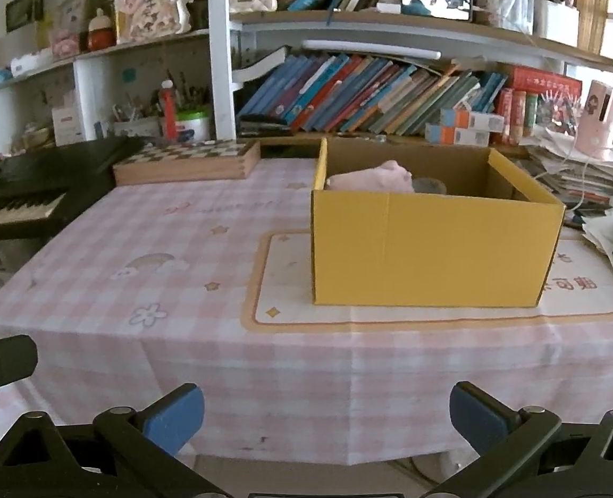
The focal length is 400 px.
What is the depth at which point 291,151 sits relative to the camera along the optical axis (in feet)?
2.946

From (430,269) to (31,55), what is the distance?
117.3cm

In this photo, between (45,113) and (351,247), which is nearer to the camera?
(351,247)

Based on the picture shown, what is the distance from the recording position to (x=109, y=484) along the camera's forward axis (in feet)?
0.175

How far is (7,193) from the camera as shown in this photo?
0.727 metres

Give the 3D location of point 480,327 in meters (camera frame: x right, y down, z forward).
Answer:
(0.165, 0.072, 0.345)

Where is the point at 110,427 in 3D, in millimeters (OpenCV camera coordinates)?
(-44, 38, 73)

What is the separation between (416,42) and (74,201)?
84.4cm

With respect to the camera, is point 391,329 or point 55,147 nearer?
point 391,329

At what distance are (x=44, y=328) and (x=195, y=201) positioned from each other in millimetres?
345

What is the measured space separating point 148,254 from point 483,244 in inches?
15.59

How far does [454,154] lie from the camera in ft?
1.648

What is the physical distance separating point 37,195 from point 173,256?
1.624 ft

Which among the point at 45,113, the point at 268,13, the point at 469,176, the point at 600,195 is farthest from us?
the point at 45,113

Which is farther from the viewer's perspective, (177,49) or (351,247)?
(177,49)

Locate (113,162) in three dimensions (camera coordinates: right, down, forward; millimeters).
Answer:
(-412, -191, 764)

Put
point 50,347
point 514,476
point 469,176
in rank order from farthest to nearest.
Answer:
point 469,176, point 50,347, point 514,476

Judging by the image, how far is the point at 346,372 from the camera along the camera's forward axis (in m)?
0.340

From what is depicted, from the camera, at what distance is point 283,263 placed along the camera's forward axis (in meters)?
0.456

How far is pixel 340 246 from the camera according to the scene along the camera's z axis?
349mm

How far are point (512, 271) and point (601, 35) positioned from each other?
0.849 m

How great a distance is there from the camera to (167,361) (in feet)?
1.162

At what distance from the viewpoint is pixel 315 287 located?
37.4 centimetres
